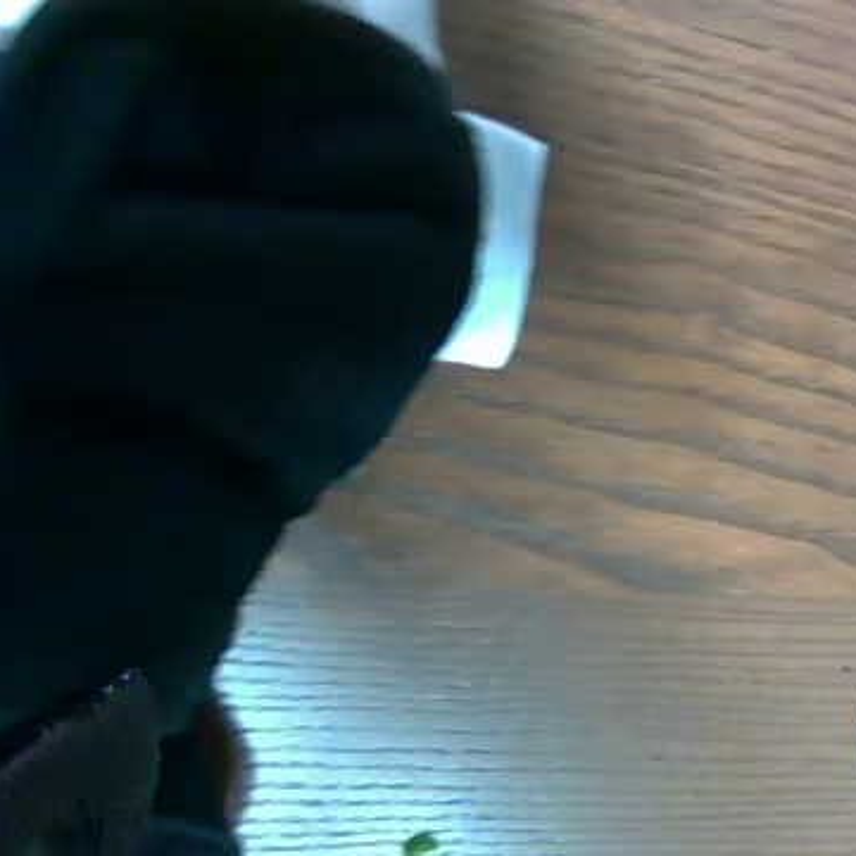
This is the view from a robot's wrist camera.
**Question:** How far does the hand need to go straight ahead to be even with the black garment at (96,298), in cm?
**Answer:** The remaining forward travel before the fingers are even with the black garment at (96,298) is 4.9 cm.

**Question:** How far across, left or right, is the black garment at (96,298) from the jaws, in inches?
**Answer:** Seen from the wrist camera, the black garment at (96,298) is offset from the fingertips by 2.5 in to the left.

